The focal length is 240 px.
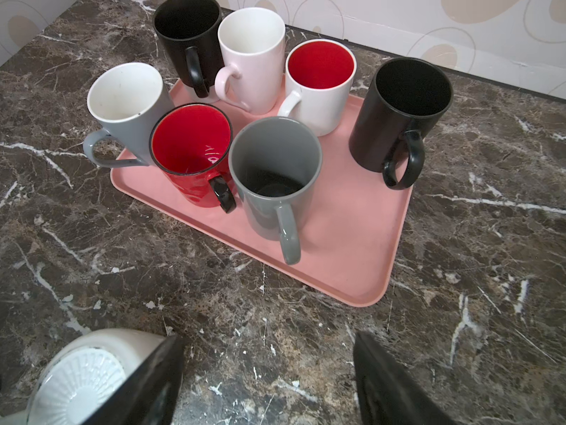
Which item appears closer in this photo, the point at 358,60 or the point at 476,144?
the point at 476,144

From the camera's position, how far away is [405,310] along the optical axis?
27.0 centimetres

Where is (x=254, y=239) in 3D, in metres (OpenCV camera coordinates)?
(-0.035, 0.031, 0.292)

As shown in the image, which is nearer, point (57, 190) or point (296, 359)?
point (296, 359)

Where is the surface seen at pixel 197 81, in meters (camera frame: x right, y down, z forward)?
(-0.106, -0.151, 0.285)

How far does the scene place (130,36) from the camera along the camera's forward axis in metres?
0.44

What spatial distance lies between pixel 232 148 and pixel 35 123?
1.315 feet

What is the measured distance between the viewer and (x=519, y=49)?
1.266ft

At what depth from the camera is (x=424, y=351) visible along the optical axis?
25.6 cm

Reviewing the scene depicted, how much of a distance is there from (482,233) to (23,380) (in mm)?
539

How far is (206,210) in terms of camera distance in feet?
1.00

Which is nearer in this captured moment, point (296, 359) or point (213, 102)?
point (296, 359)

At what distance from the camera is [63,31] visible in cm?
44.0

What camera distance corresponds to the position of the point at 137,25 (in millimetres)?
448

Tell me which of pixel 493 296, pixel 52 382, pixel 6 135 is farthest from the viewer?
pixel 6 135

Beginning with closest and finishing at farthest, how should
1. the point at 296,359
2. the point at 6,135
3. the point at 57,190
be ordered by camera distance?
the point at 296,359, the point at 57,190, the point at 6,135

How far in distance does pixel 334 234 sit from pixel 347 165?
0.10 m

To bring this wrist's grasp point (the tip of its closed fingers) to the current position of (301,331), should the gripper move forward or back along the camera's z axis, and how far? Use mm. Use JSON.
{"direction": "forward", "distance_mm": 164}

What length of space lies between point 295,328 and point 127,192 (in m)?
0.27

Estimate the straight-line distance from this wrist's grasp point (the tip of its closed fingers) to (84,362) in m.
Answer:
0.17

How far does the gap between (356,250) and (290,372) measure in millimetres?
142

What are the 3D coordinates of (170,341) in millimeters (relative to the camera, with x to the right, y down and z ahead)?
(-41, 44, 85)

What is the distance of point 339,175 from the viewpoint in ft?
1.07

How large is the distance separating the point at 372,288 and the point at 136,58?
1.705 ft

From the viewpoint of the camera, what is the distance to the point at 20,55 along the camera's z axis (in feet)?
1.36

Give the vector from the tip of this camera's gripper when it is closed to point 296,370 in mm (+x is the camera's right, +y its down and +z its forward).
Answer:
(19, 101, 151)

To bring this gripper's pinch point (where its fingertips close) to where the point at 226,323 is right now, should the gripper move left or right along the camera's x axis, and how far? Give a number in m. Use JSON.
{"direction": "left", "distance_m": 0.056}
